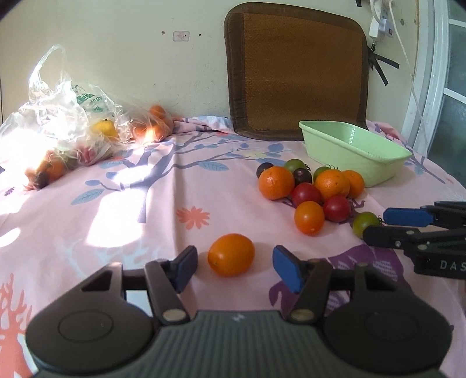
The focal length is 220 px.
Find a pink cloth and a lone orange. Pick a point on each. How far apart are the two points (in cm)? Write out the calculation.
Pink cloth: at (151, 221), depth ~ 18.7 cm
Lone orange: at (231, 254), depth ~ 14.0 cm
Gap across the image ~ 7.6 cm
Depth gap = 18.7 - 14.0 = 4.7 cm
Total distance = sqrt(gap across the image**2 + depth gap**2) = sqrt(7.6**2 + 4.7**2) = 8.9 cm
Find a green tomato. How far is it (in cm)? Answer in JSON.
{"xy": [365, 223], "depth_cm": 17.6}
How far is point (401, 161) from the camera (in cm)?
25.2
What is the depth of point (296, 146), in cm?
37.1
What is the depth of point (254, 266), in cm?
15.7
